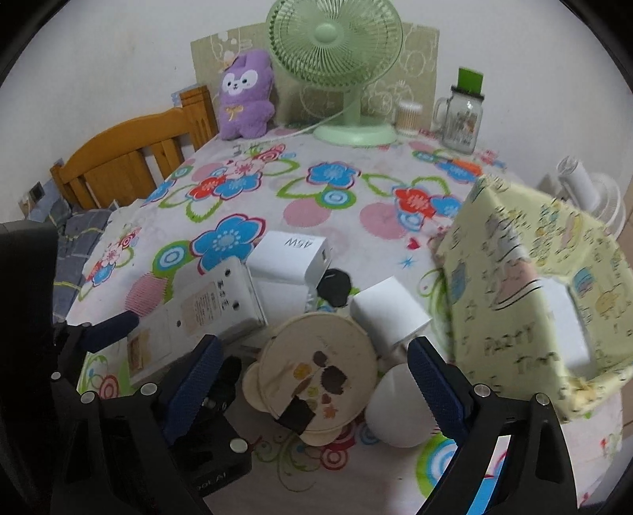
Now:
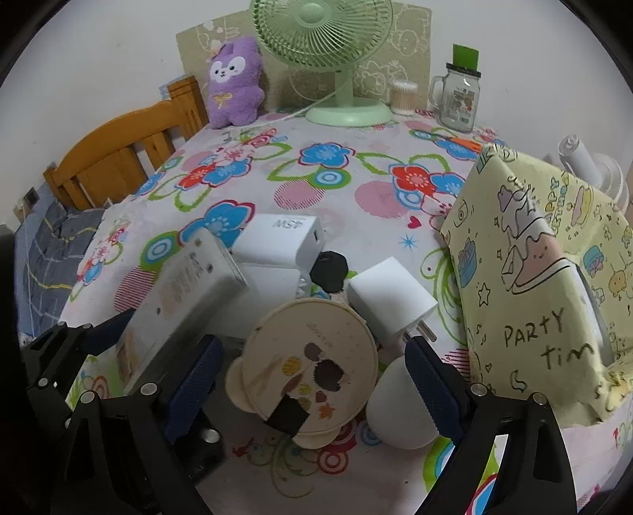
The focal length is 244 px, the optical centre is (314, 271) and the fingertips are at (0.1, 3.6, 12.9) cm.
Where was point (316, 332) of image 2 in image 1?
[323, 342]
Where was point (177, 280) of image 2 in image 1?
[201, 302]
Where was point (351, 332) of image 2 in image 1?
[354, 343]
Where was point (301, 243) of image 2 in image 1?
[310, 262]
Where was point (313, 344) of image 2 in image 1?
[320, 352]
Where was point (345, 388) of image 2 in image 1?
[347, 392]
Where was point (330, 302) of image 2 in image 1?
[335, 315]
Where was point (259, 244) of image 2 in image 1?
[271, 261]
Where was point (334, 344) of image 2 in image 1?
[339, 352]
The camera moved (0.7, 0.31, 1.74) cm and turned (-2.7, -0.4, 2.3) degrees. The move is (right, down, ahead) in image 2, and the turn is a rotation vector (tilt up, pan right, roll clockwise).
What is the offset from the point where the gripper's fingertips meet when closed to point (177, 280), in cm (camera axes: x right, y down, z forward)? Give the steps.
Same point in image 1: (201, 302)
Lens distortion: too large to triangulate
Depth ≈ 11.7 cm
Right of the camera ≈ -7.4 cm
Down from the camera ≈ 0.5 cm
Offset = (right, down, depth) - fingertips = (-7.4, 0.5, 11.7) - (0.1, 3.6, 12.9) = (-7.5, -3.1, -1.2) cm
Between the fingers? no
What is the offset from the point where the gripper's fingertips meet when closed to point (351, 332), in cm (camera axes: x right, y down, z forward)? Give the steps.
Same point in image 1: (354, 343)
Lens distortion: small
Without the rotation = (354, 343) rotated by (2.7, 0.4, -2.3) degrees = (358, 329)
Disparity in x = 358 - 351 = 7 px, too small to triangulate
Depth ≈ 12.4 cm
Right of the camera = (x - centre x) * depth / focal length = (351 - 314) * 12.4 / 244 = 1.9 cm
Down from the camera = (y - centre y) * depth / focal length = (332 - 271) * 12.4 / 244 = 3.1 cm
Offset = (right, down, depth) - fingertips = (1.9, 3.1, 12.4) - (0.1, 3.6, 12.9) = (1.8, -0.5, -0.5) cm
Between the fingers? yes
